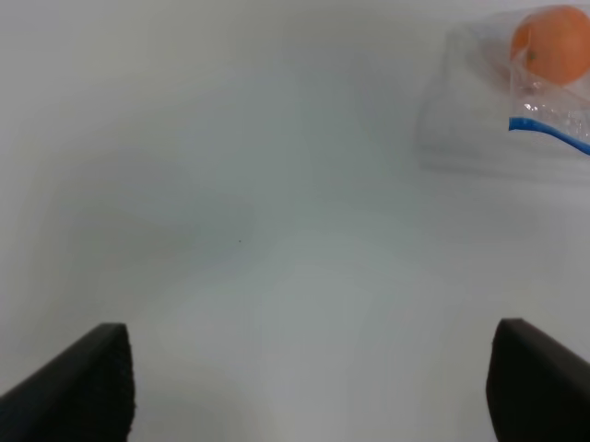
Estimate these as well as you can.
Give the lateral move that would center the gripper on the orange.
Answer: Right: 197 mm.
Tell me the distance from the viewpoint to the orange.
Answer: 445 mm.
